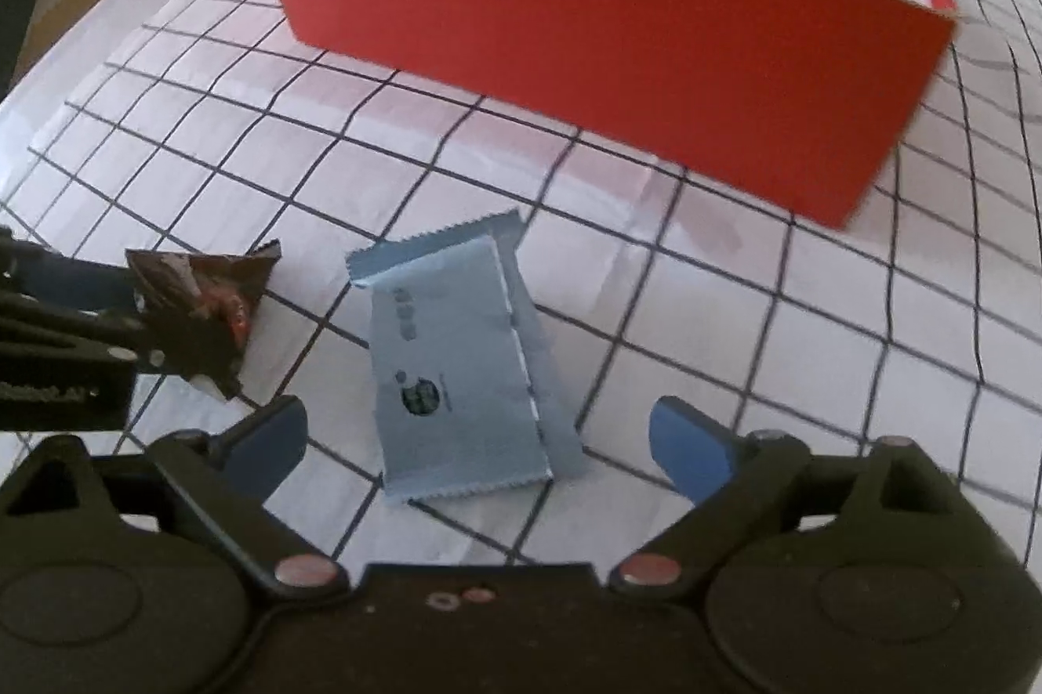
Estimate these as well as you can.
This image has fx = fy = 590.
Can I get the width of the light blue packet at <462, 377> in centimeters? 5.4 centimetres
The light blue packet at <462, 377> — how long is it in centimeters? 8.4 centimetres
